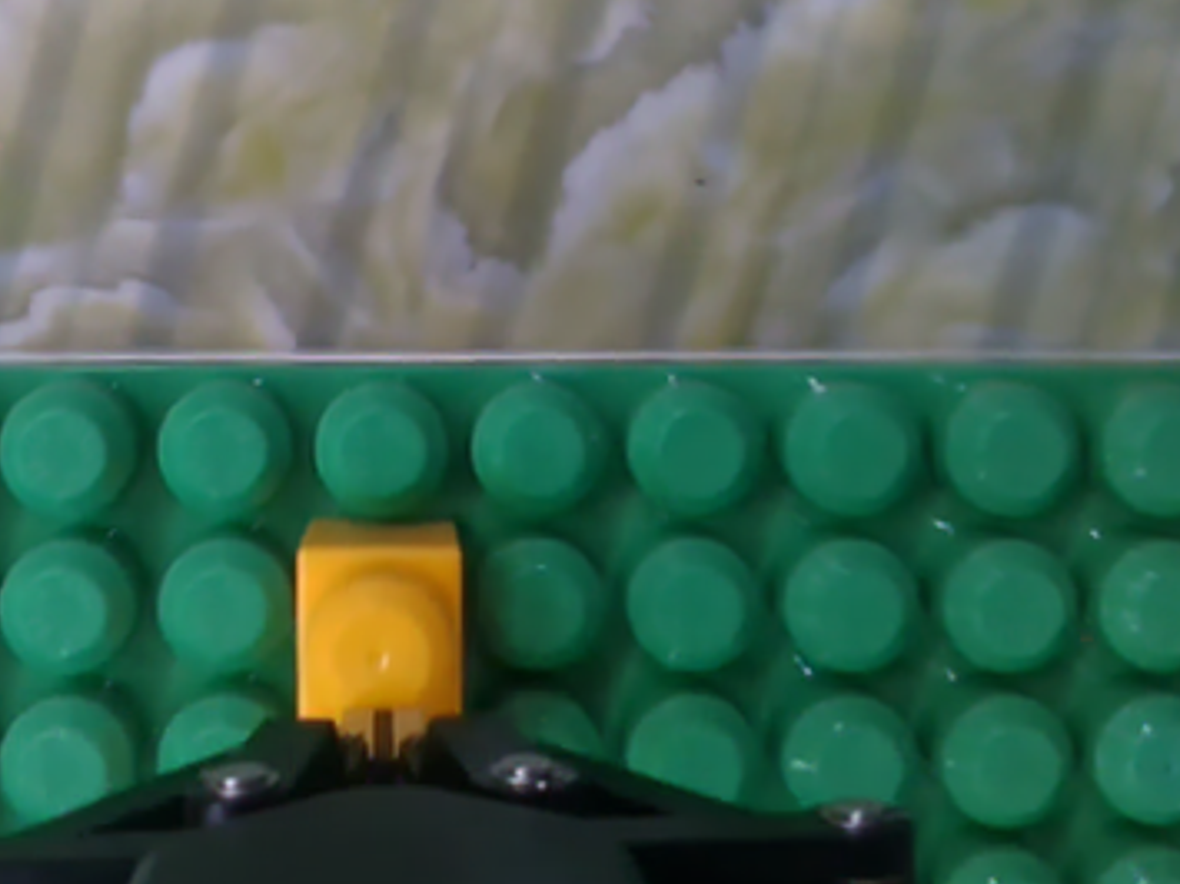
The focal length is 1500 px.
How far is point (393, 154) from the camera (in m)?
0.36
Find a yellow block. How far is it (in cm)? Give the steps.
Position in the image: (377, 569)
Endpoints: (297, 619), (460, 619)
Span in pixels = 460 - 297 = 163 px
True span ≈ 3.0 cm
Depth = focal length * true span / span in pixels = 1500 * 3.0 / 163 = 27.6 cm
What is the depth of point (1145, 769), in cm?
30.6
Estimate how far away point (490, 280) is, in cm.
36.4
